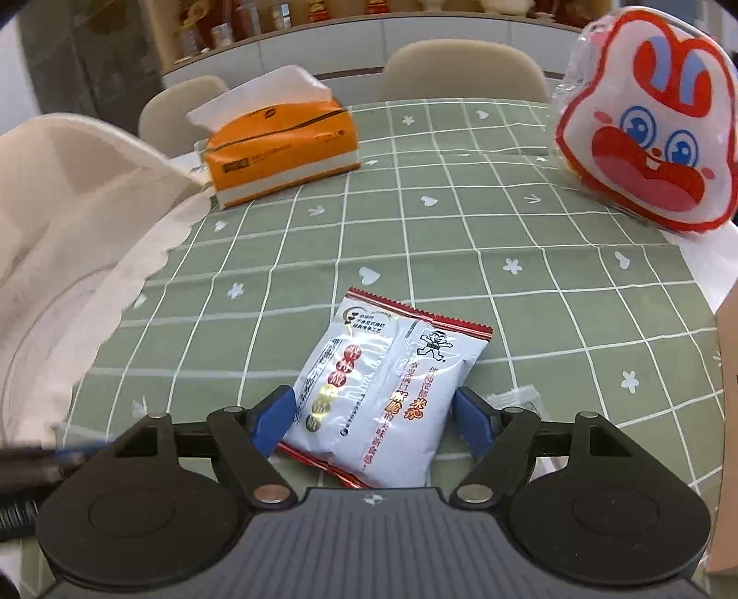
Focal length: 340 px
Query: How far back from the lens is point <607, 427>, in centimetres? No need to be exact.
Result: 7 cm
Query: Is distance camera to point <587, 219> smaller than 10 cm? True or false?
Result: False
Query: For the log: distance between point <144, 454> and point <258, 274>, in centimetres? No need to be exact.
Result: 20 cm
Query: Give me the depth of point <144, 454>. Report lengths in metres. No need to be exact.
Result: 0.07 m
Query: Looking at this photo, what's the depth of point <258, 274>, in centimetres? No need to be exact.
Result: 25 cm
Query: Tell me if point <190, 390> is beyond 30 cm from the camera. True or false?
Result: False
